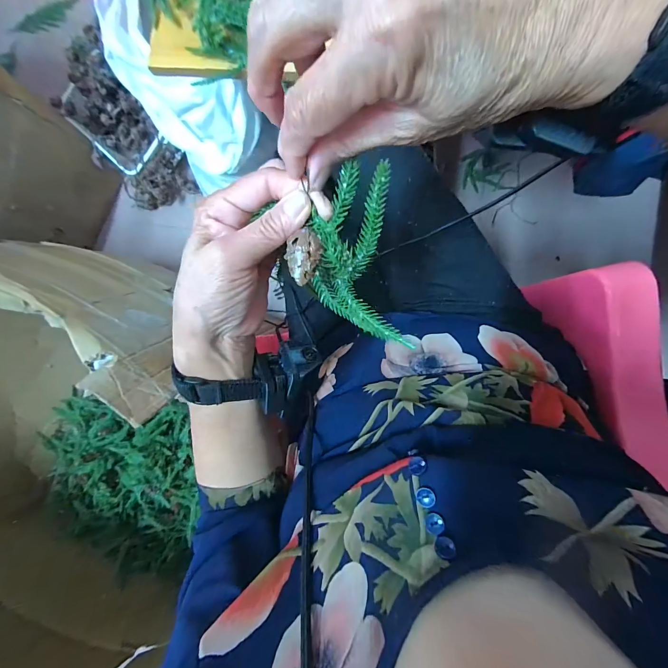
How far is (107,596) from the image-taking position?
31.20 inches

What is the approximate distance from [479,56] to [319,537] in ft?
0.854

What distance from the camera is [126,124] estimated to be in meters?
0.896

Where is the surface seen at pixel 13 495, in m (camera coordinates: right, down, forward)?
(-0.806, 0.405, 0.807)

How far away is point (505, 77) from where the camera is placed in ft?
0.381

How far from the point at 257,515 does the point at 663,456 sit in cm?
40.6

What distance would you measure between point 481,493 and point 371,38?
24.0 cm

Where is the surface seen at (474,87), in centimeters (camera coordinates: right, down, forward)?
(5.1, -8.9, 11.6)

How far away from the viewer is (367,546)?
0.191 meters

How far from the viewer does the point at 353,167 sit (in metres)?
0.169

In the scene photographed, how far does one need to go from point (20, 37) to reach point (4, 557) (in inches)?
60.15

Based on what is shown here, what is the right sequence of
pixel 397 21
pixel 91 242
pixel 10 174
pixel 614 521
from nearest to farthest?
pixel 397 21, pixel 614 521, pixel 10 174, pixel 91 242

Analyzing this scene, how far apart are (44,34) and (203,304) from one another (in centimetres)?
155.8

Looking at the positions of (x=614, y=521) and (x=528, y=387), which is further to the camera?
(x=528, y=387)

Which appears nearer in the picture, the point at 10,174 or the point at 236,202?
the point at 236,202

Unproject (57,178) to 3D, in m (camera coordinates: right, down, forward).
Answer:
(-0.696, -0.392, 0.809)

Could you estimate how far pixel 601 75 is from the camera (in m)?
0.116

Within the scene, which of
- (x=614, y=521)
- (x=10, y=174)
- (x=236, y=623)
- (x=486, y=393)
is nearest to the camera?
(x=614, y=521)

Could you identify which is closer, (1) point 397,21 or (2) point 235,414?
(1) point 397,21

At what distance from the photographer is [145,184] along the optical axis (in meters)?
0.842

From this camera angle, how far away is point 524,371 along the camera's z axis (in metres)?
0.298

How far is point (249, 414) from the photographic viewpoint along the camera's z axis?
0.258m

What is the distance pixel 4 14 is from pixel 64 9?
0.166m
